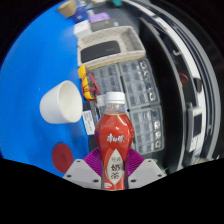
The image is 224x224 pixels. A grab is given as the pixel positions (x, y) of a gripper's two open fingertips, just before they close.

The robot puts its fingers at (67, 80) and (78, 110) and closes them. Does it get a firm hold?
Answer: No

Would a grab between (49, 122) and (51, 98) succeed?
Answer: No

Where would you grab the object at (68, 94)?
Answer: [[47, 87], [65, 127]]

